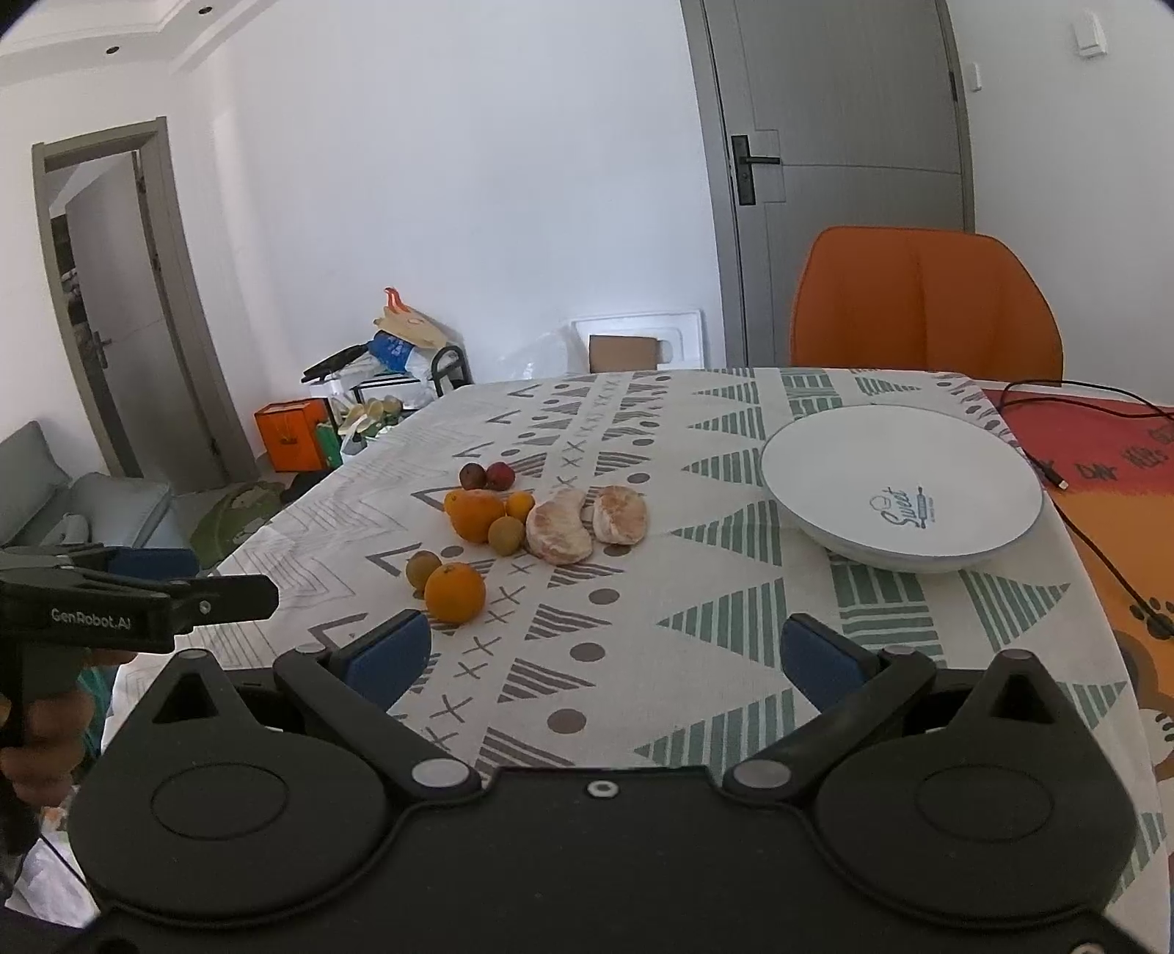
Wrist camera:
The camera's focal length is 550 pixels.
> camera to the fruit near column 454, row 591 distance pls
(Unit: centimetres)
31.2 centimetres
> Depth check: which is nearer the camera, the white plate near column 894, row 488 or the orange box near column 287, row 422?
the white plate
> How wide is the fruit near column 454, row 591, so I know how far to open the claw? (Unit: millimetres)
37 millimetres
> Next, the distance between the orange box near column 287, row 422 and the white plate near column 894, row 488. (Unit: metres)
2.569 metres
